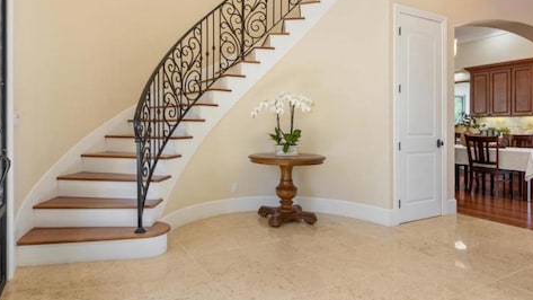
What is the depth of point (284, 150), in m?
4.027
